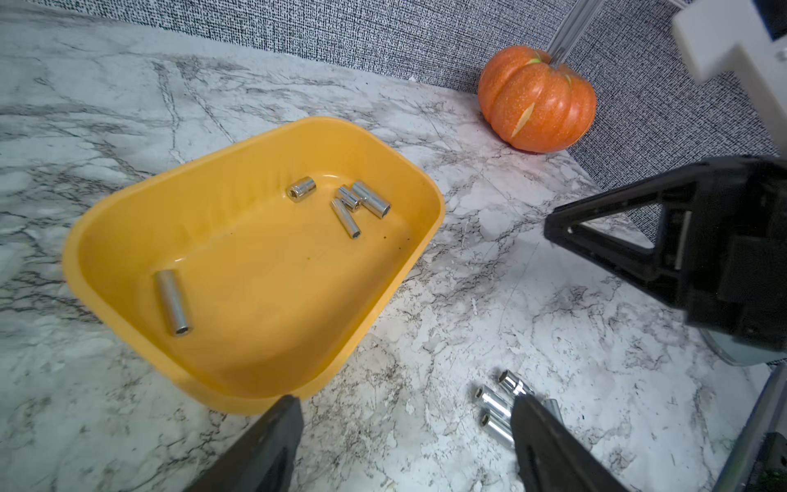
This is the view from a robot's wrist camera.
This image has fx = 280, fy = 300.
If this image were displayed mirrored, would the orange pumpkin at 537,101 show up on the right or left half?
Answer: left
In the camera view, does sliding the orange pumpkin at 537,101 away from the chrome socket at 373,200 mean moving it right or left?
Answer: right
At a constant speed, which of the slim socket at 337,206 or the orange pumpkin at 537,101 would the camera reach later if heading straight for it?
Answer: the orange pumpkin
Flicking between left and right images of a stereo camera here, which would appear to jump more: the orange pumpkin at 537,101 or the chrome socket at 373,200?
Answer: the chrome socket
